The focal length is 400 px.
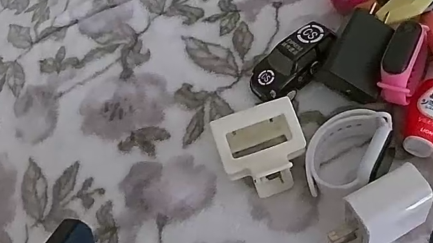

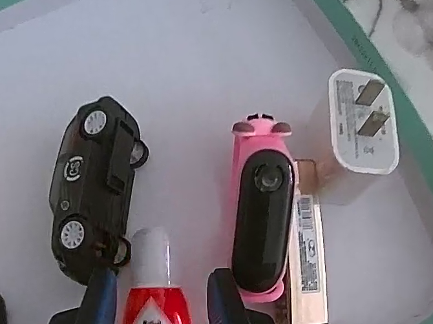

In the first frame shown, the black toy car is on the right.
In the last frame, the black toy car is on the left.
